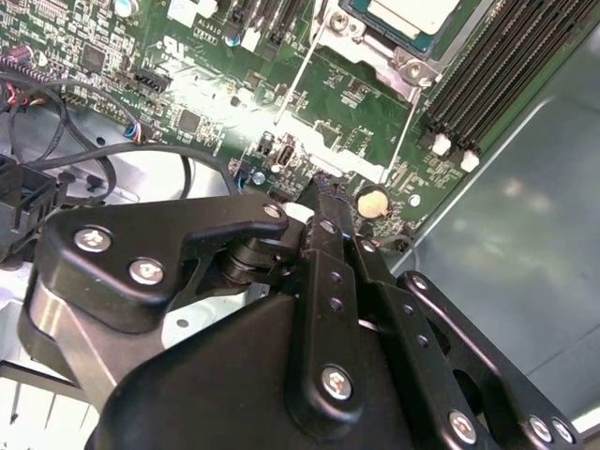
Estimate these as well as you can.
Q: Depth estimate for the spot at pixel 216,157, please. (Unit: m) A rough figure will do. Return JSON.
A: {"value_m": 0.22}
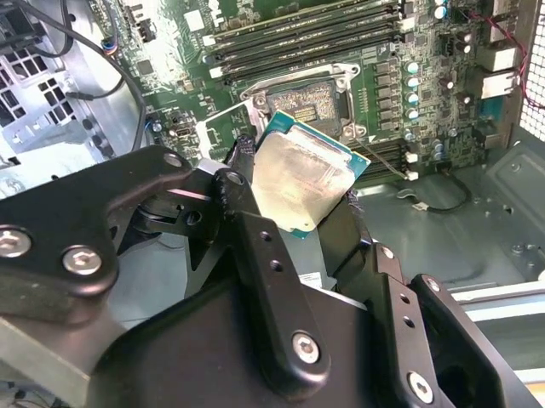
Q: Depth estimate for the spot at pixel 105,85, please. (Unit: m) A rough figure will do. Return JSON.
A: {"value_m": 0.30}
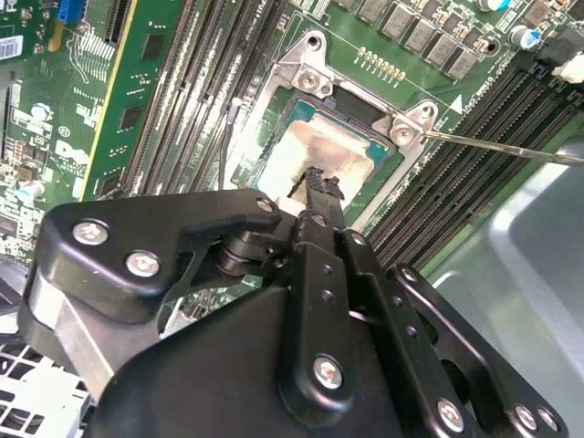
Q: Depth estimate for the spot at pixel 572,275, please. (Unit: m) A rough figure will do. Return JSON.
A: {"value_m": 0.14}
